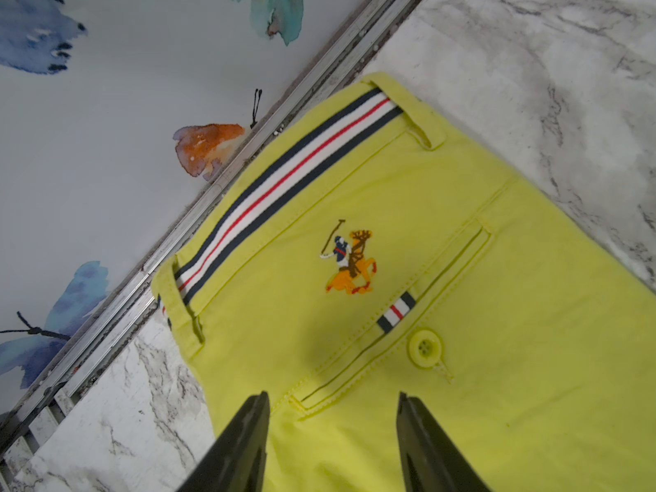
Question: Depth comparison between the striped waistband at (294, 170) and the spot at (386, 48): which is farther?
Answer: spot at (386, 48)

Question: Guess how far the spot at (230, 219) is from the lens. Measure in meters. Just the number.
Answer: 0.181

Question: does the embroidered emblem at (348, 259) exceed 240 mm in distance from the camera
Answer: No

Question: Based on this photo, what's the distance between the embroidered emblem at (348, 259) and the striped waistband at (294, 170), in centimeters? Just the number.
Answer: 6.5

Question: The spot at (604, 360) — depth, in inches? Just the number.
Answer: 5.2

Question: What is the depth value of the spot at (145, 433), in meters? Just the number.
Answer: 0.191

